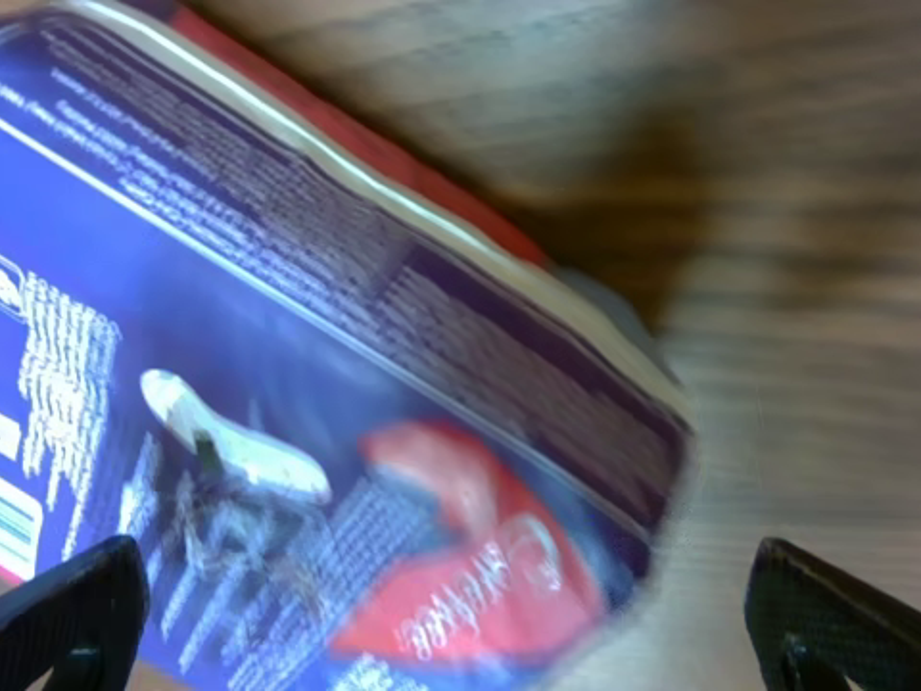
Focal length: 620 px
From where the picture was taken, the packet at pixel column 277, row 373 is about 9.3 centimetres away.
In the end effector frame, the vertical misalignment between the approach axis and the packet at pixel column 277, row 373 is 2.8 centimetres up.
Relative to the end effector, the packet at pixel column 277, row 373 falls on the left.
